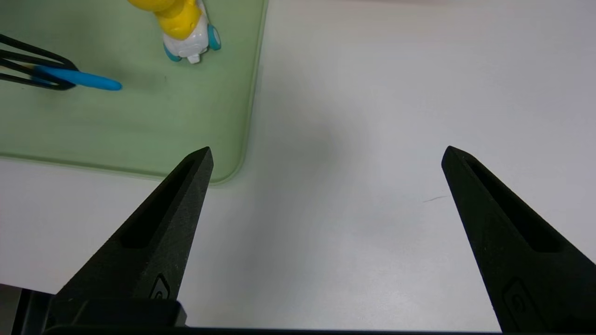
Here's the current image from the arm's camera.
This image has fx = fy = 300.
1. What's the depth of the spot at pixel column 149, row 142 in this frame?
Maybe 337 mm.
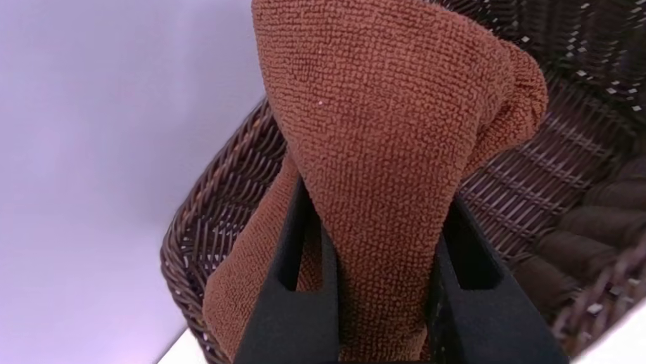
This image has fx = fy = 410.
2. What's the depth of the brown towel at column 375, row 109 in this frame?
Maybe 85 mm.
